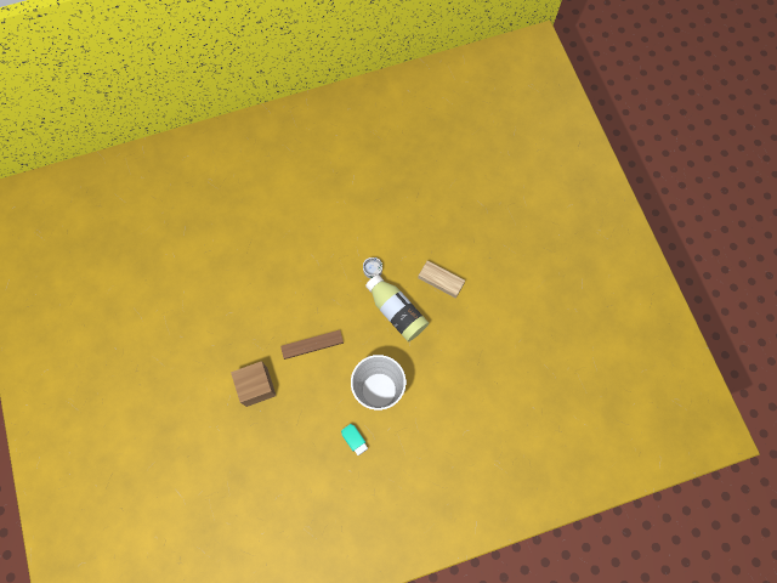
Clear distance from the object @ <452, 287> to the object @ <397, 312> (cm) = 4.4 cm
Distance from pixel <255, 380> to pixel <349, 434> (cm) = 17.2 cm
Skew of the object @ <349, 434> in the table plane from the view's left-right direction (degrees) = 55 deg
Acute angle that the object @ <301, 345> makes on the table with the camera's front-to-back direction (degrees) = 75 deg
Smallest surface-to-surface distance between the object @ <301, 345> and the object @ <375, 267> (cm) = 10.6 cm
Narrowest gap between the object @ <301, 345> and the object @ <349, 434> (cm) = 13.5 cm
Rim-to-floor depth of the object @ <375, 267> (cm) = 1.6 cm
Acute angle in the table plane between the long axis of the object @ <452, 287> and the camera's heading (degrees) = 60 deg
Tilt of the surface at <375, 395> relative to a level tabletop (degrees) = 0 deg
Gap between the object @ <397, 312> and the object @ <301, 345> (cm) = 7.3 cm
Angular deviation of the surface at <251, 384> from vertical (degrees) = 90 deg
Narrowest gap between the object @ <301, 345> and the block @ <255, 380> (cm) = 3.1 cm
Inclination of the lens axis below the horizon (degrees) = 73 deg
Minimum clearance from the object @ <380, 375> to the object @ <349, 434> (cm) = 3.8 cm
